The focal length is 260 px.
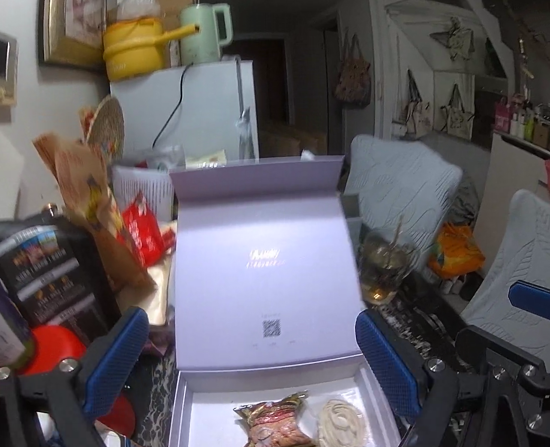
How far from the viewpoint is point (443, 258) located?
3.965ft

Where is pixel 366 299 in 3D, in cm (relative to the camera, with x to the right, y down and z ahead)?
(16.0, 12.9, 42.1)

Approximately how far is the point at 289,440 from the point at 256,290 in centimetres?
17.1

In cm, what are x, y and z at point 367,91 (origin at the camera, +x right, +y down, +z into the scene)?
(74.2, -103.3, 179.6)

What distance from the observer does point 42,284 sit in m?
0.192

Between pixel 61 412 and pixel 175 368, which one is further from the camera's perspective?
pixel 175 368

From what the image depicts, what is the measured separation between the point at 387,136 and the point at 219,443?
200.3 cm

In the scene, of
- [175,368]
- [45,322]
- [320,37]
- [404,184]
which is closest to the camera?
[45,322]

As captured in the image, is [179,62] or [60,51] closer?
[60,51]

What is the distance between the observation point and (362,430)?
21.3cm

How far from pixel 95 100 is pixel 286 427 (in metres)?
1.049

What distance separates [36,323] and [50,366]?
79 millimetres

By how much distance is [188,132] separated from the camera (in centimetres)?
83.5

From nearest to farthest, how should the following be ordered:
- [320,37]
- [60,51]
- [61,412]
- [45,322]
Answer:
[61,412], [45,322], [60,51], [320,37]

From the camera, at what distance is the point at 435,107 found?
178.1 centimetres

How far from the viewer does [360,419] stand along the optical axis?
0.742ft

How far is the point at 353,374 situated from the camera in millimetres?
285

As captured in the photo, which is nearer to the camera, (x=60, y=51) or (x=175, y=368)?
(x=175, y=368)

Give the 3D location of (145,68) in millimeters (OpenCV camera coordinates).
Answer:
(-409, -521, 682)

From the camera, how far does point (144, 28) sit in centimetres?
59.5

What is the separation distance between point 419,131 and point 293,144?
4.408 ft

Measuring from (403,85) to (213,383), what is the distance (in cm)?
211.4

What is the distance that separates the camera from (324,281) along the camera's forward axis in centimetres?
30.5
